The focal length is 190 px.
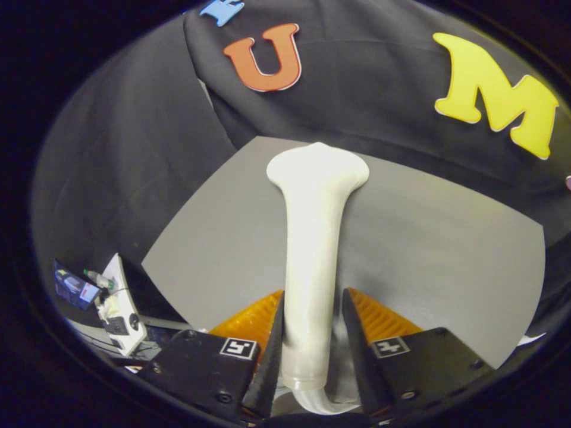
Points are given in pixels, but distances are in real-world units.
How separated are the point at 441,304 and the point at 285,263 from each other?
133 mm

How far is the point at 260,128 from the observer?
613 mm

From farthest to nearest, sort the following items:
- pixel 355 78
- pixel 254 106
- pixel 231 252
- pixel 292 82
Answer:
pixel 254 106, pixel 292 82, pixel 355 78, pixel 231 252

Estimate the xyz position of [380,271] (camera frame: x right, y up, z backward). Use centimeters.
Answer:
(7.0, -5.0, -12.5)

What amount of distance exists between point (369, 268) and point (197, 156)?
0.754m

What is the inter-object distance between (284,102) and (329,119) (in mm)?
154

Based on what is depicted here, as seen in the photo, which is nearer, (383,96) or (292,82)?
(383,96)

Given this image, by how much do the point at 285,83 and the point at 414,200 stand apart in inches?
19.73

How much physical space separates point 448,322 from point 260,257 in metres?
0.168

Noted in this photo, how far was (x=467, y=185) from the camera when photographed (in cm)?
36.8

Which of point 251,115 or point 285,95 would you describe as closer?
point 285,95

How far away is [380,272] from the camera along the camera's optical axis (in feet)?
0.408

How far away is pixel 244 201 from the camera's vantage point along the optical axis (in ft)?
0.662

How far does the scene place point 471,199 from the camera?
5.04 inches

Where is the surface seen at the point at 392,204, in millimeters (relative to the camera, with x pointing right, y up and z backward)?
(97, 10, -154)

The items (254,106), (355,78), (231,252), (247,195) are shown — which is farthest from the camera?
(254,106)

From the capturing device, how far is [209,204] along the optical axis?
21.3cm

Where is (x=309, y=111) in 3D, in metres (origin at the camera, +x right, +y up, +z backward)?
(0.056, 0.341, -0.476)

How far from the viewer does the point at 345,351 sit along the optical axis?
0.097 meters

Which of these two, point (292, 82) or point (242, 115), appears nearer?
point (292, 82)

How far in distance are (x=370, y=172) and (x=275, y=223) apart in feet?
0.372

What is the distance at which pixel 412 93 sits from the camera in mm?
268

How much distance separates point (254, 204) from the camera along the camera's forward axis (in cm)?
19.5
